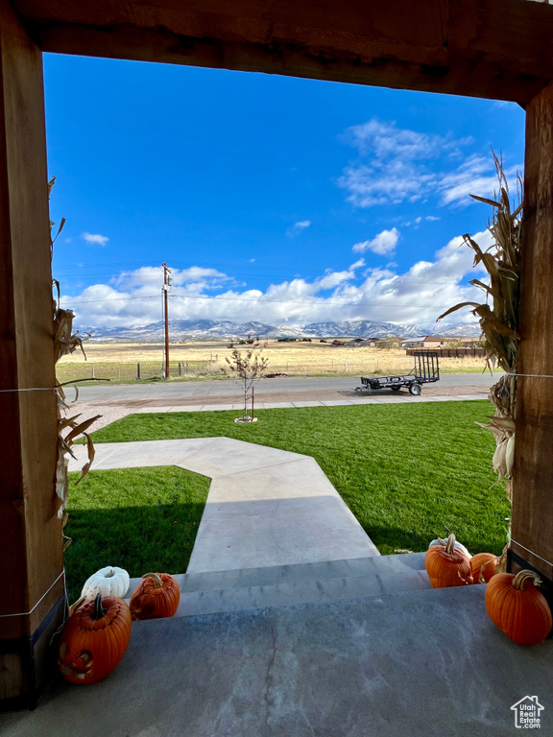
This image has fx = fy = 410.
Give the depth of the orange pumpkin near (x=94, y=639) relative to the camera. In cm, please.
Approx. 144.6 centimetres
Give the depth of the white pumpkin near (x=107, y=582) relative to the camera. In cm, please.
Approx. 176.6 centimetres
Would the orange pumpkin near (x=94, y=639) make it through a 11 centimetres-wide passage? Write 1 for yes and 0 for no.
0
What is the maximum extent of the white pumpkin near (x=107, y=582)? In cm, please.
Approx. 21.8 centimetres
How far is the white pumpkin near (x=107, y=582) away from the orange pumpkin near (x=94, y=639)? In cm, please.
Approx. 33.4 centimetres
